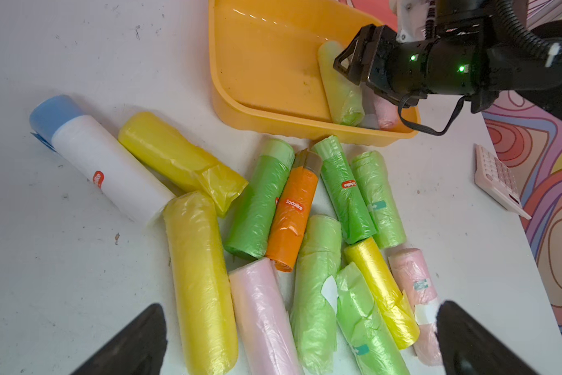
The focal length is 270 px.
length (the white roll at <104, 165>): 14.8 cm
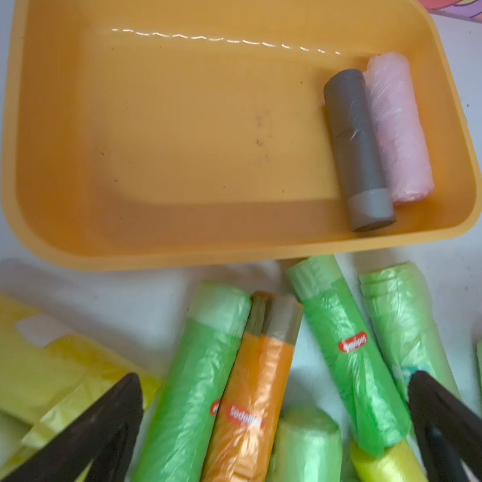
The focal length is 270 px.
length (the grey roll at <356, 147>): 15.1 cm
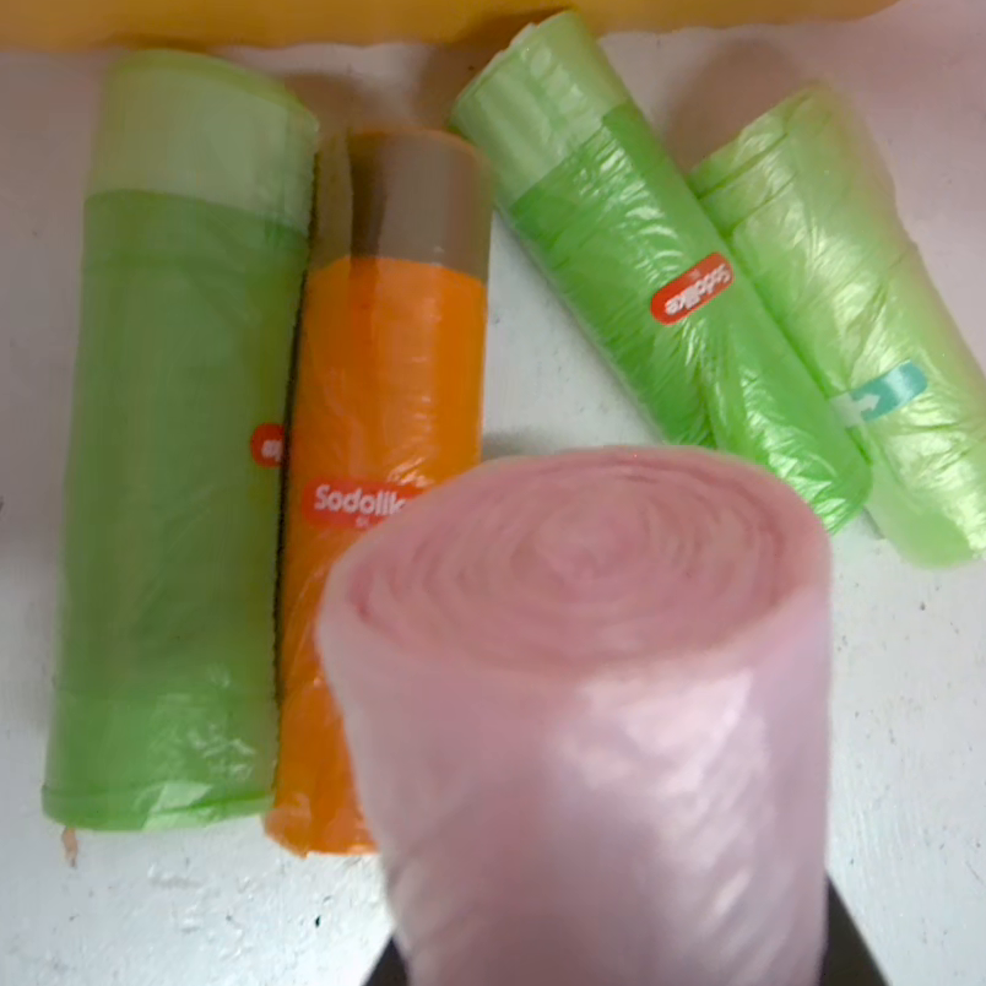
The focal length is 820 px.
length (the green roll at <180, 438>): 14.6 cm
